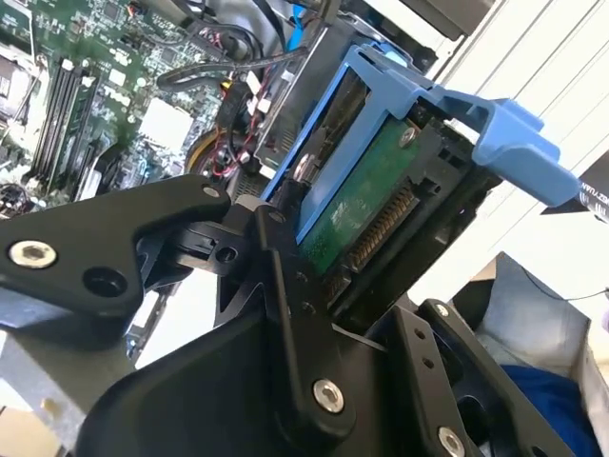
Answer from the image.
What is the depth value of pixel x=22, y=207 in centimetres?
43.9 cm
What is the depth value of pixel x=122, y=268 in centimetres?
7.1 cm
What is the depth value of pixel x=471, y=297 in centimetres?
84.8 cm
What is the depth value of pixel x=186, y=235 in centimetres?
10.0 cm
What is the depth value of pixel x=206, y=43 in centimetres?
35.5 cm
